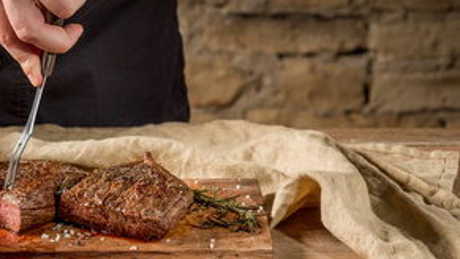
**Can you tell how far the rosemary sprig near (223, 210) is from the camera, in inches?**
Estimated at 47.6 inches.

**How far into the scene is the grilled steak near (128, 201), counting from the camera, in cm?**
Somewhere near 116.7 centimetres.

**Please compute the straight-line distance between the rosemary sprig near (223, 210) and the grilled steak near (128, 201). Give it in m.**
0.101 metres or so.

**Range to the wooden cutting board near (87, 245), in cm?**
It's about 114.8 centimetres away.

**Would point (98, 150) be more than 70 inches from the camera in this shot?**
No

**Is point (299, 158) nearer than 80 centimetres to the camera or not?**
No

